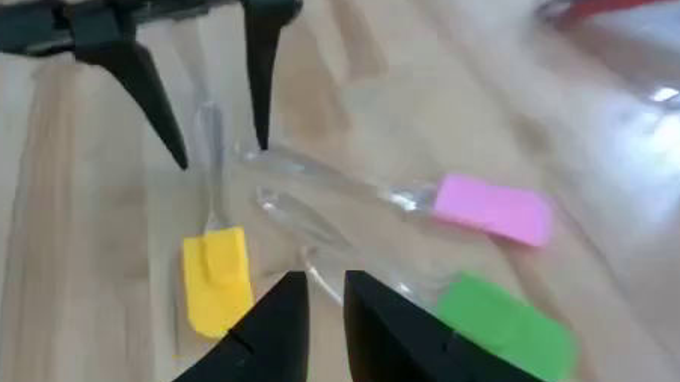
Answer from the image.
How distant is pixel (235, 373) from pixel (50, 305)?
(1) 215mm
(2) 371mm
(1) 215mm
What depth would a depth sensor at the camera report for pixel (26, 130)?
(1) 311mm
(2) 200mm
(1) 311mm
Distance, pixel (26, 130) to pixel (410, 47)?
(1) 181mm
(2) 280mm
(2) 280mm
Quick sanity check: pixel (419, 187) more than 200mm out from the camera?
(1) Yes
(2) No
(1) Yes
